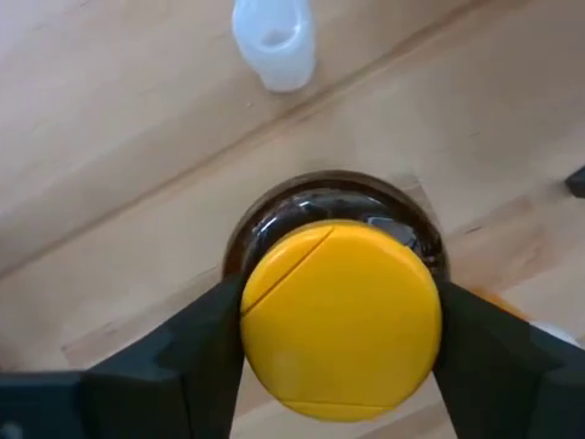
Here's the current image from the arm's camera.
What's the z-distance of the surface at (79, 256) from the camera?
A) 70.0 cm
B) 13.4 cm
C) 40.3 cm
D) 23.2 cm
Answer: D
What's the z-distance of the surface at (408, 259) from the camera?
A) 2.0 cm
B) 3.2 cm
C) 5.2 cm
D) 8.4 cm
Answer: D
What's the z-distance of the surface at (471, 90) from the camera?
A) 69.4 cm
B) 20.4 cm
C) 37.6 cm
D) 11.0 cm
Answer: B
